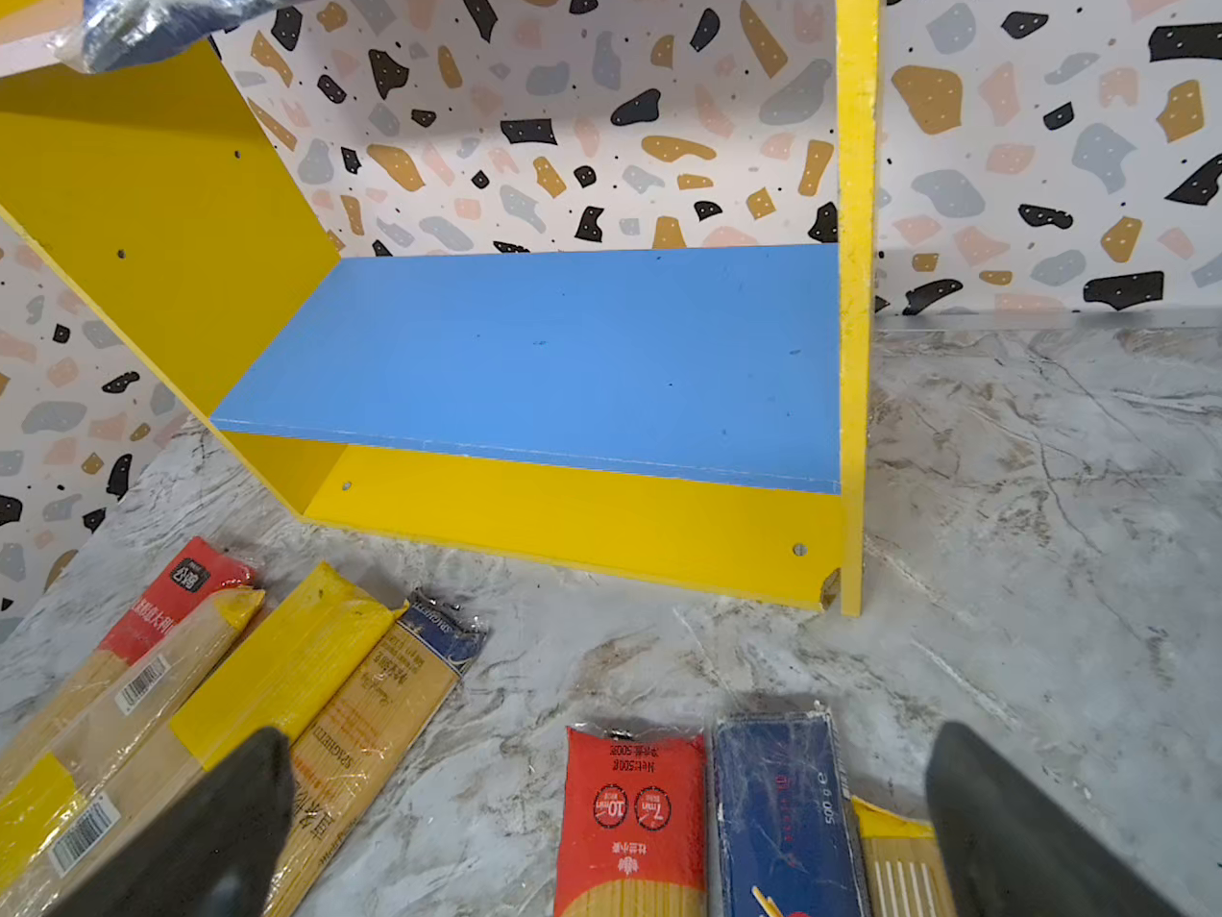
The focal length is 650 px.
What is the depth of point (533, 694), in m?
0.459
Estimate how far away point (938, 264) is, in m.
0.587
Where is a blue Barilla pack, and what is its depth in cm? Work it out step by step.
Position in the image: (794, 897)
Edges: (720, 850), (857, 839)
Size in the image = √((857 − 720)² + (850 − 839)²) = 137 px
Physical size ≈ 7.0 cm
Distance from the camera = focal length × physical size ÷ size in the image = 650 × 7.0 ÷ 137 = 33.2 cm
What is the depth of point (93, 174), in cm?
44.3
